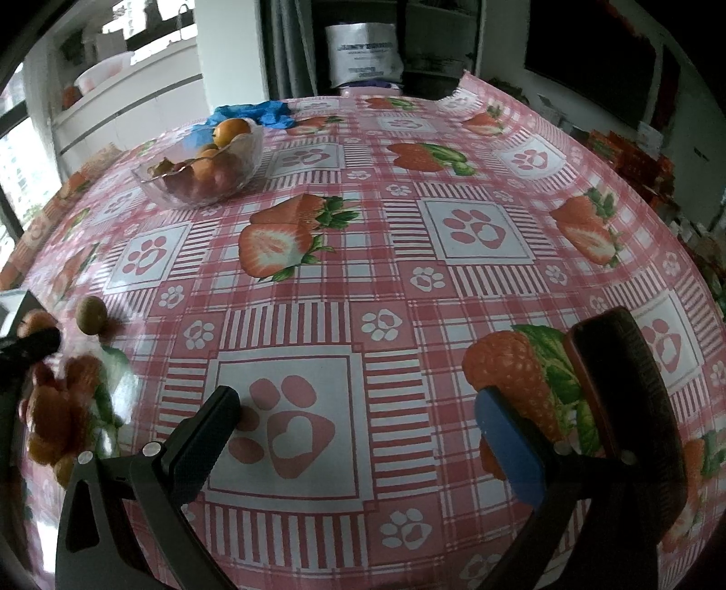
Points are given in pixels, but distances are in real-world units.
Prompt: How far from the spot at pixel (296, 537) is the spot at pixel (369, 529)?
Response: 0.029 m

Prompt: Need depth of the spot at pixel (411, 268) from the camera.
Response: 0.159 m

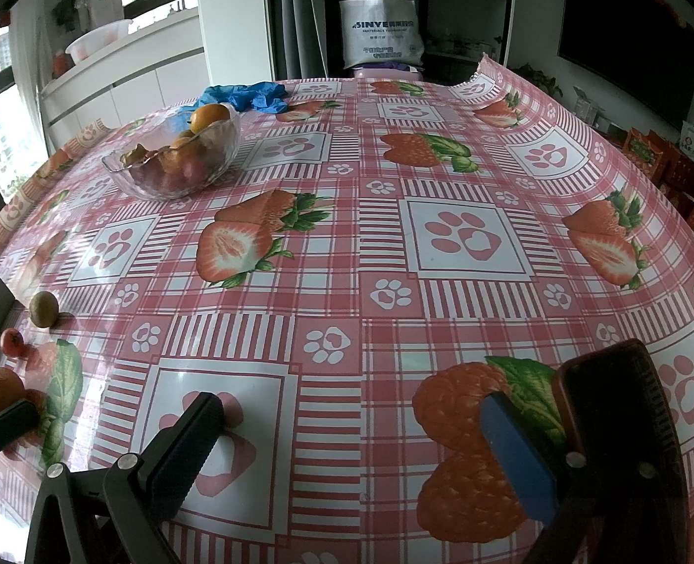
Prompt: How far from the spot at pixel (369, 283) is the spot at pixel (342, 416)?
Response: 0.068 m

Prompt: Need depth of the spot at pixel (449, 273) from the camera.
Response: 0.157 m

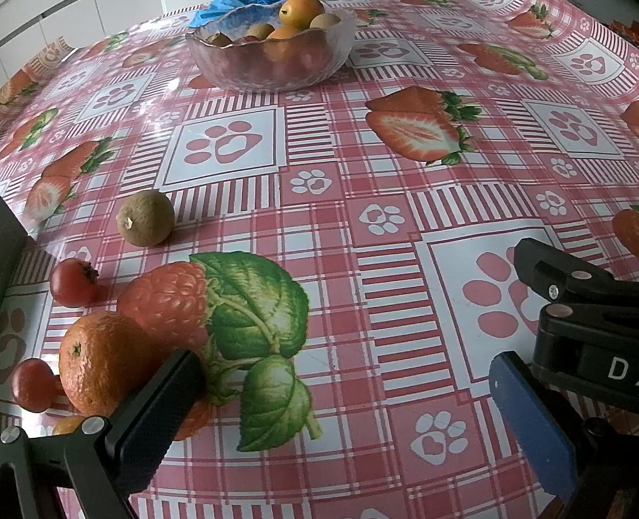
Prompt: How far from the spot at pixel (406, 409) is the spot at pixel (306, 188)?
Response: 0.111 m

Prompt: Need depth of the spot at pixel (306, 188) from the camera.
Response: 0.166 m

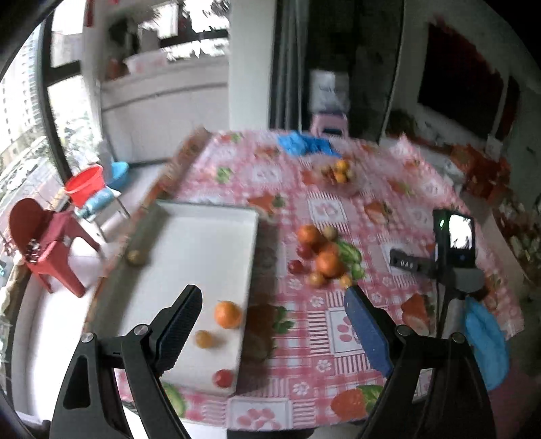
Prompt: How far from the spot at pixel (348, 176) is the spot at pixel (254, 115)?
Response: 1.095 m

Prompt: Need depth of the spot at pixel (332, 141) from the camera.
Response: 0.696 m

